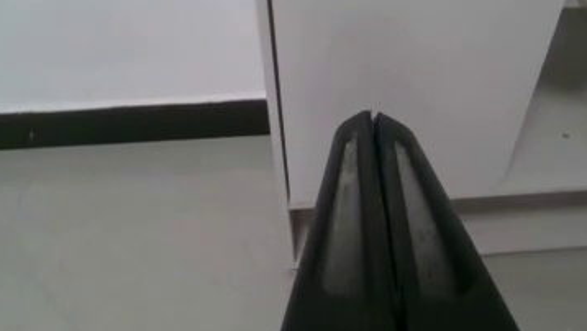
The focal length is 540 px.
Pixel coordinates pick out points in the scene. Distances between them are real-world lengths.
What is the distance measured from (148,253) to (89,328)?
12.4 centimetres

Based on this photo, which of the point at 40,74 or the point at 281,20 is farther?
the point at 40,74

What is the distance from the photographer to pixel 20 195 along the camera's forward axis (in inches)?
33.65

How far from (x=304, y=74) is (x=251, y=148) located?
0.405m

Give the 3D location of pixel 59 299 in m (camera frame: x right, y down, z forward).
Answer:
(-0.320, 0.182, 0.750)

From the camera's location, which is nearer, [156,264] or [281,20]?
[281,20]

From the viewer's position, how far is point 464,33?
0.479 m

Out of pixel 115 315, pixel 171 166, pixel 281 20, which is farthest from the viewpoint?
pixel 171 166

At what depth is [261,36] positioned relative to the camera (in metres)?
0.463

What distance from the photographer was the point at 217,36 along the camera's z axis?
0.783 metres

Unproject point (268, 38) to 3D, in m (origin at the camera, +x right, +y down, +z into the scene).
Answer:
(-0.023, -0.111, 0.465)

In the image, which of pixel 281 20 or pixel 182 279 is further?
pixel 182 279

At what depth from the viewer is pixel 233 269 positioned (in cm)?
76.7

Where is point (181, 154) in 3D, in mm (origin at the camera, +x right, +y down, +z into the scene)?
(-186, -18, 889)

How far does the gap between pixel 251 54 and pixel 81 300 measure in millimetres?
420

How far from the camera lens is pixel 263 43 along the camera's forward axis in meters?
0.468

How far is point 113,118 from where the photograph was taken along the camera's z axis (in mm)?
866

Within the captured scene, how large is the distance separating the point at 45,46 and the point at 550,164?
72.2 centimetres

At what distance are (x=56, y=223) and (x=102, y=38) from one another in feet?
0.935

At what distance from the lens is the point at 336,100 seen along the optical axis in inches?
20.73

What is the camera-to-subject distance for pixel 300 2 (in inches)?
17.56

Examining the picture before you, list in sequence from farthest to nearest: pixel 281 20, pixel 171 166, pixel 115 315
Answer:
pixel 171 166, pixel 115 315, pixel 281 20

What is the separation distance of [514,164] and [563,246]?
0.617 feet
